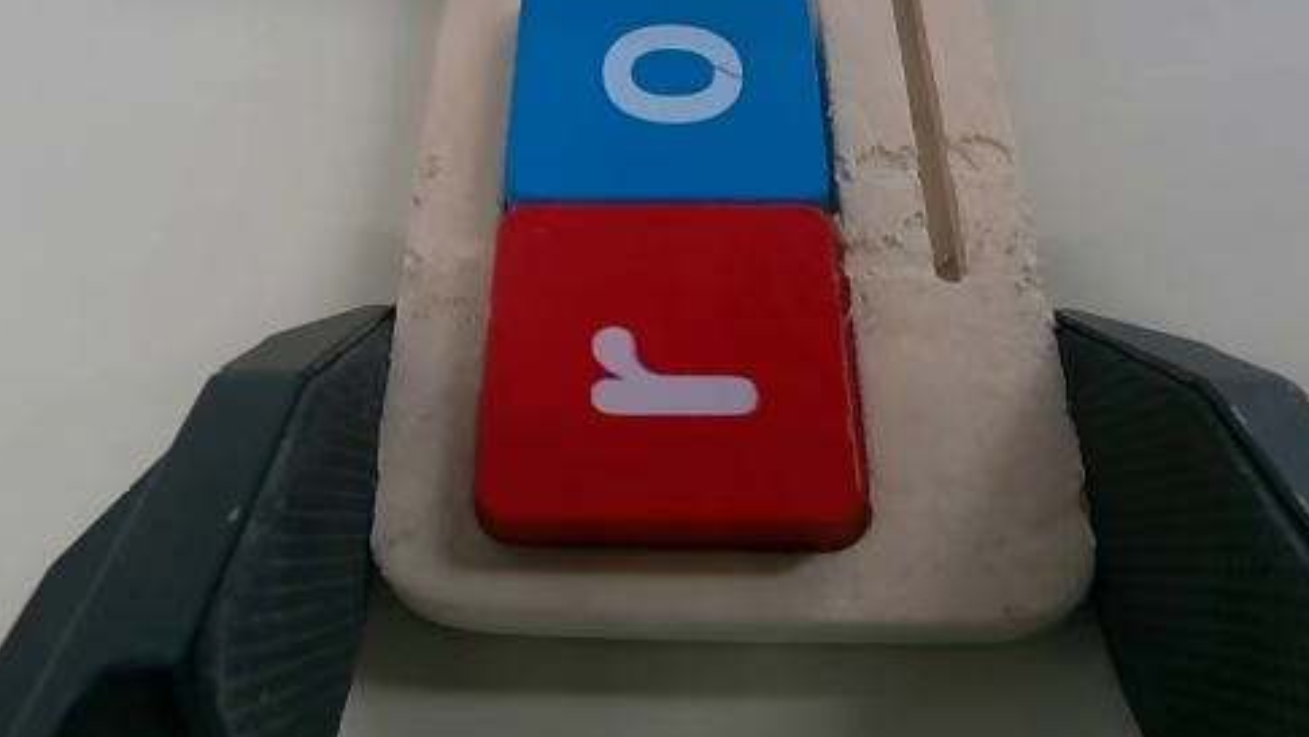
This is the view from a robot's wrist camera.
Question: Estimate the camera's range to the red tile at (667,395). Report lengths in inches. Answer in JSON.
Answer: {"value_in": 3.4}

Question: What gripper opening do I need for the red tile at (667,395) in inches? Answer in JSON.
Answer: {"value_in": 1.2}

